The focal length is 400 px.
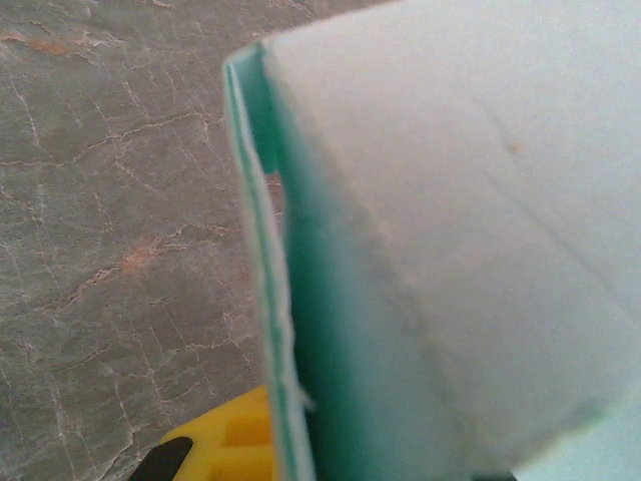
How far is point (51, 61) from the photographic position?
0.170 meters

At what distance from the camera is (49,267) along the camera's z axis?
0.505 feet

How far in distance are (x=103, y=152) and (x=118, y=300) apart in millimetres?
67

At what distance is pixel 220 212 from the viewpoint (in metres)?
0.210

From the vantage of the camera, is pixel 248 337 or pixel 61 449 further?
pixel 248 337

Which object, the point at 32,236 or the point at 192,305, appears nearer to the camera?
the point at 32,236

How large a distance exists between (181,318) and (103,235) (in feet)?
0.165

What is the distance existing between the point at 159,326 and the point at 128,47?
0.138 meters

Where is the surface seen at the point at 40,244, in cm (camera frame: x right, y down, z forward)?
(-10.8, 0.1, 15.4)

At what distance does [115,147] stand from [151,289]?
0.067 metres

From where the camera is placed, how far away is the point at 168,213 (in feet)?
0.626

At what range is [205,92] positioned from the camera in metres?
0.219

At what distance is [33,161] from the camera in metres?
0.158

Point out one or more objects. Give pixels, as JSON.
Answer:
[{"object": "card", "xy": [451, 252]}]

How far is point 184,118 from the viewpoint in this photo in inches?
8.15

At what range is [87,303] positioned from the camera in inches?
6.31

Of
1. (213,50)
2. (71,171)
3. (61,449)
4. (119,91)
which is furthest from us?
(213,50)

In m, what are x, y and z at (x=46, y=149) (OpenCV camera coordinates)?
(-0.112, -0.038, 0.162)
